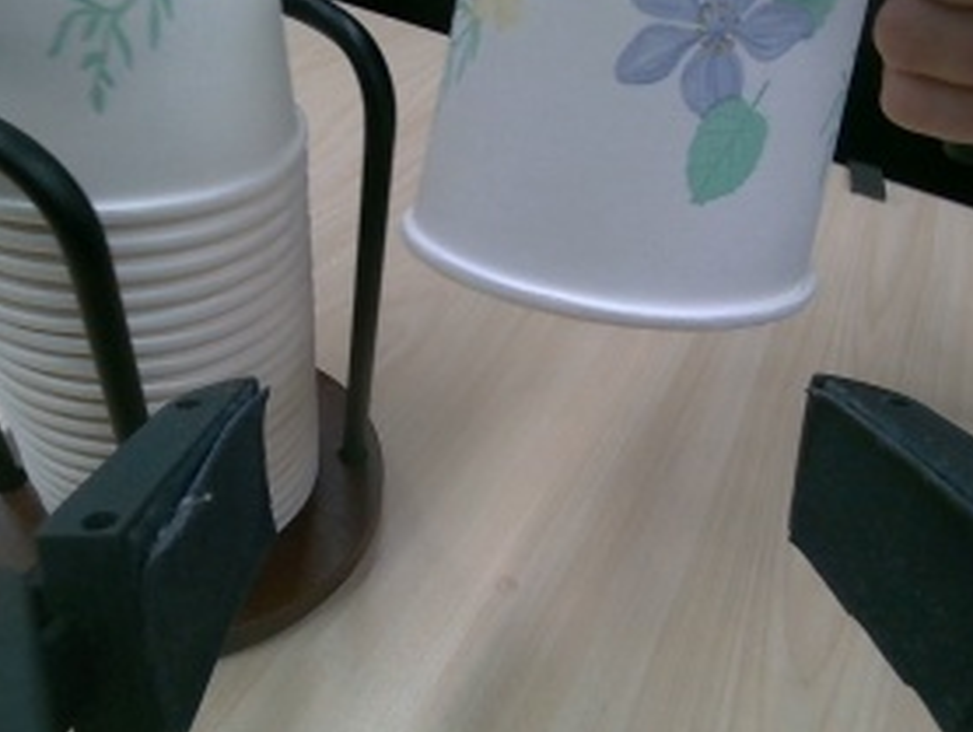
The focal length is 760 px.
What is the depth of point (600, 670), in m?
0.196
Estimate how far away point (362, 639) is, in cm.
19.3
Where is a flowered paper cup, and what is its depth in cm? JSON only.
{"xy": [635, 124], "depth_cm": 10.0}
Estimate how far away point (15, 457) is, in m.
0.205
